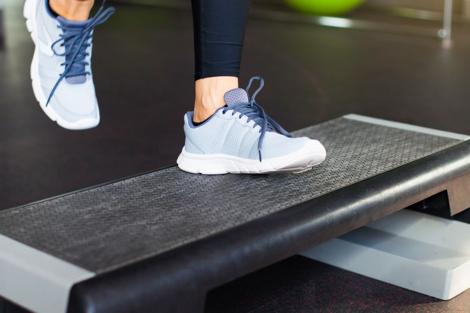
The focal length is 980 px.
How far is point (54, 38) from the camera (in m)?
1.913
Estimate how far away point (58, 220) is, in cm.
156.9
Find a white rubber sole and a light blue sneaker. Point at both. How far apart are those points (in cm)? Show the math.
White rubber sole: pixel (254, 165), depth ≈ 171.4 cm
Light blue sneaker: pixel (245, 141), depth ≈ 171.9 cm
Difference in the image plane ≈ 4.6 cm
Depth difference = 171.9 - 171.4 = 0.5 cm
Distance = √(difference in the image plane² + depth difference²) = √(4.6² + 0.5²) = 4.6 cm
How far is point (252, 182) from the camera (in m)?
1.754
